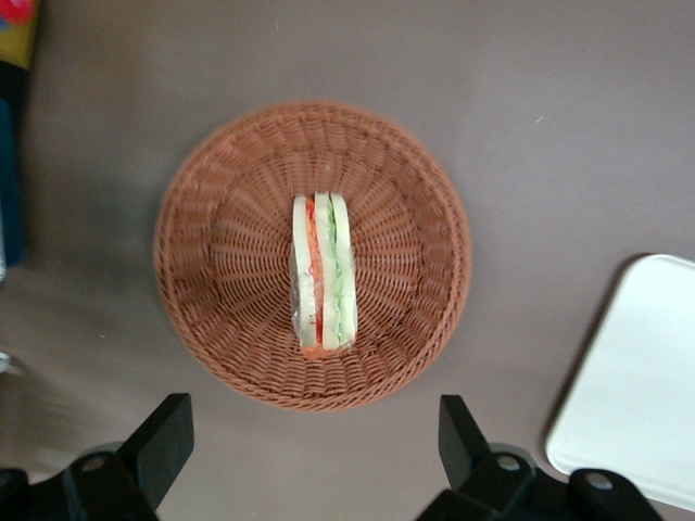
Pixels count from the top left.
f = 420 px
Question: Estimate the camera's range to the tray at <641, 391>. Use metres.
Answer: ~0.457m

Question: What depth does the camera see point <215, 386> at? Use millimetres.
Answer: ~480mm

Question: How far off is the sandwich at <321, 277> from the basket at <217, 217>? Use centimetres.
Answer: ~14.6cm

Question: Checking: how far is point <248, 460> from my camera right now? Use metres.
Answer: ~0.500m

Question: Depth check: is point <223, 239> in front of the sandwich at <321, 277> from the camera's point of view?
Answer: No

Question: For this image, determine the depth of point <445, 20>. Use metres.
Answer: ~0.391m

